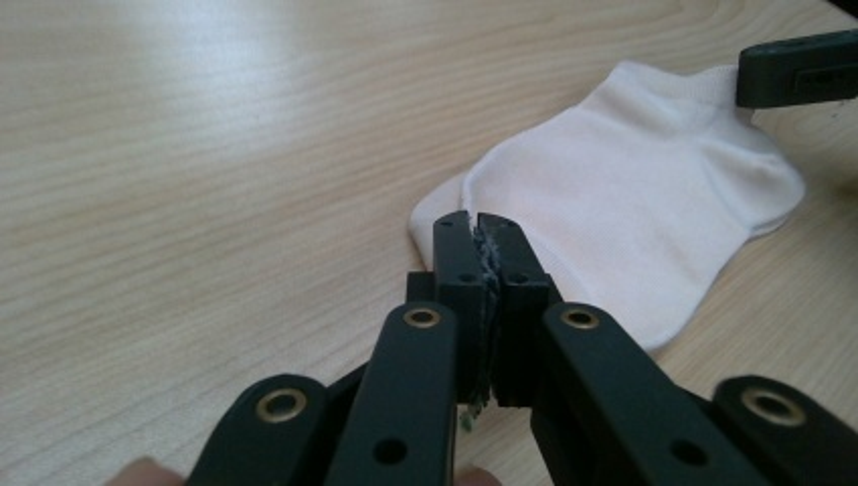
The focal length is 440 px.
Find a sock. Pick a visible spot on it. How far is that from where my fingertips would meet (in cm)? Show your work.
Where the fingertips would meet: pixel (466, 272), depth ≈ 11.4 cm
Sock: pixel (638, 187), depth ≈ 16.4 cm
Forward = object depth - fingertip depth = 16.4 - 11.4 = 5.0 cm
Right of the fingertips ≈ 6.9 cm
Down from the fingertips ≈ -2.8 cm
Straight-line distance = √(forward² + right² + down²) = √(5.0² + 6.9² + (-2.8)²) = 9.0 cm
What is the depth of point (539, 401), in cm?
7.6
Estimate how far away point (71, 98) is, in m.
0.14
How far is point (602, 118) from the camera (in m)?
0.18
